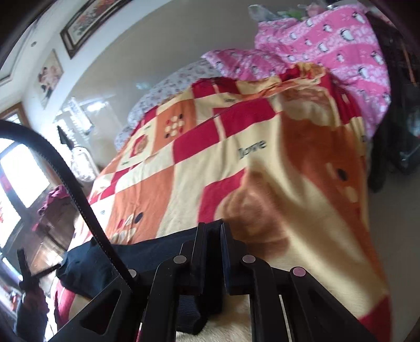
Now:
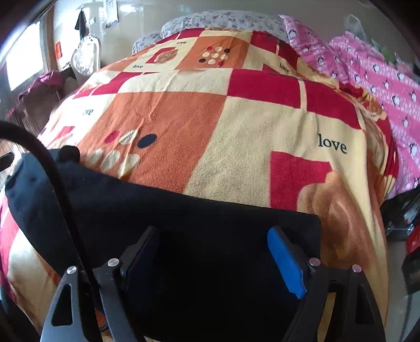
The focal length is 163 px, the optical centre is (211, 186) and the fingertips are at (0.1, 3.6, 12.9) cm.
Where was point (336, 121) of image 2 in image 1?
[252, 126]
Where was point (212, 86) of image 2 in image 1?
[164, 162]
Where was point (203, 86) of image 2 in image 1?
[160, 165]
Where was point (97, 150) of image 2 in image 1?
[114, 234]
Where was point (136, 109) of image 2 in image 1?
[129, 200]
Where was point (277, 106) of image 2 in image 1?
[205, 151]
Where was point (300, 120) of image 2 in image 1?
[223, 149]
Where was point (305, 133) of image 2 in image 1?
[228, 156]
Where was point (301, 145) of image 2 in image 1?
[226, 168]
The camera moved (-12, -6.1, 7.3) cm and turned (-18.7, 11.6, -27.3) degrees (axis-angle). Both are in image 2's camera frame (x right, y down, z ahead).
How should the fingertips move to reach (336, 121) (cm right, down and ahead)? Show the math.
In image 1: (252, 126)
Lens distortion: too large to triangulate
Estimated depth: about 19.7 cm
Right of the camera: about 21.4 cm
Down from the camera: about -11.1 cm
From the fingertips = (right, down, depth) - fingertips = (21.4, -11.1, 19.7) - (0.1, 3.6, 12.9) = (21.3, -14.7, 6.8) cm
If I closed now, would that point be between the fingertips? no
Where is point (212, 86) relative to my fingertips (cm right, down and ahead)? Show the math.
In image 1: (164, 162)
Lens distortion: noticeable, but triangulation still works here
Corrected for the turn = (164, 162) rotated by (18.7, -11.6, 27.3) degrees = (152, 67)
Parallax in x = 152 - 212 = -60 px
Pixels from centre = 152 - 211 = -59 px
Depth = (focal length * move right - pixels from centre * move ahead) / parallax = (163 * (-12) - (-59) * 7.3) / (-60) = (-1956 - (-430.7)) / (-60) = -1525.3 / (-60) = 25.4 cm
Right of the camera: about 0.2 cm
Down from the camera: about -18.2 cm
From the fingertips = (right, down, depth) - fingertips = (0.2, -18.2, 25.4) - (0.1, 3.6, 12.9) = (0.1, -21.8, 12.5) cm
If I closed now, would that point be between the fingertips? no
